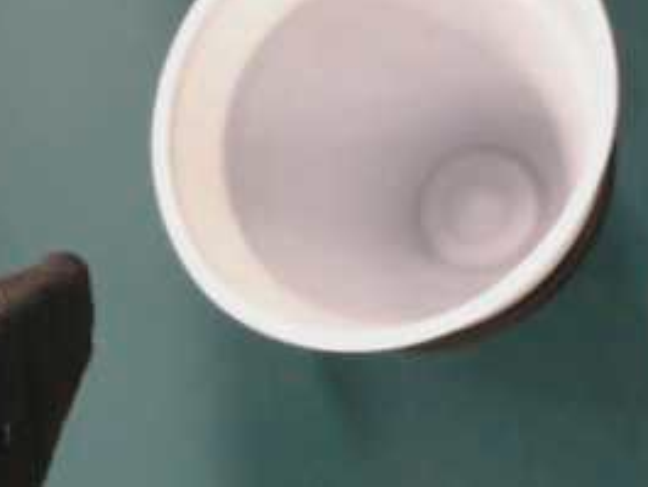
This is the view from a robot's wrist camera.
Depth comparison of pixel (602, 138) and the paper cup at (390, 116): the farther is the paper cup at (390, 116).
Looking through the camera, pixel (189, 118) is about 0.259 meters away.
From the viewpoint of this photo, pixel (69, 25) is 0.339 meters away.
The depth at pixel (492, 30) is 0.278 meters.
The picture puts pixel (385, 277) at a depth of 0.290 meters.
